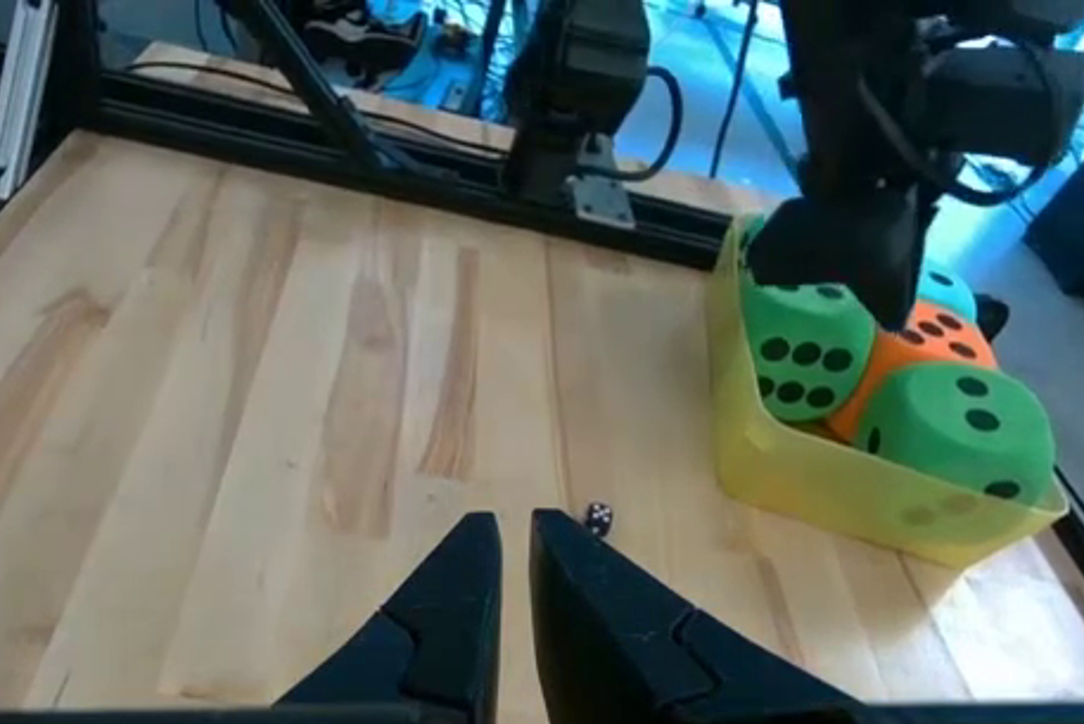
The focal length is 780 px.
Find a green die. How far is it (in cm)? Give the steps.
Pixel: (810, 328)
Edge pixels: (754, 352), (870, 355)
Apparent size = √((870 - 754)² + (355 - 352)²) = 116 px
Actual size ≈ 7.0 cm
Distance = focal length · actual size / apparent size = 780 · 7.0 / 116 = 47.1 cm
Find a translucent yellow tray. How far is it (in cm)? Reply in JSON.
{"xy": [788, 471], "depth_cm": 45.1}
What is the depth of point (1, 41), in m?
0.597
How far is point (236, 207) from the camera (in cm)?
56.0
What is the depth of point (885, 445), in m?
0.454
